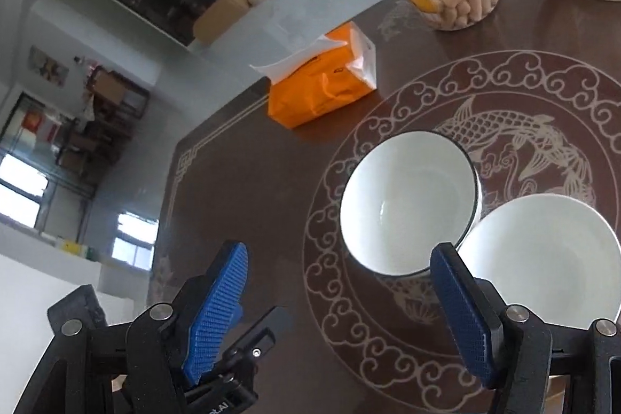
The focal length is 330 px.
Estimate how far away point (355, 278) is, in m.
0.30
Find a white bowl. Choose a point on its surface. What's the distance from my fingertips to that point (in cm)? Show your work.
Where the fingertips would meet: at (337, 250), depth ≈ 12.9 cm
White bowl: at (412, 195), depth ≈ 26.5 cm
Forward = object depth − fingertip depth = 26.5 − 12.9 = 13.6 cm
Right of the fingertips ≈ 6.2 cm
Down from the fingertips ≈ -0.7 cm
Total distance = √(forward² + right² + down²) = √(13.6² + 6.2² + (-0.7)²) = 15.0 cm
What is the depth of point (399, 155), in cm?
26.5
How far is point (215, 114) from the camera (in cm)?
68.2
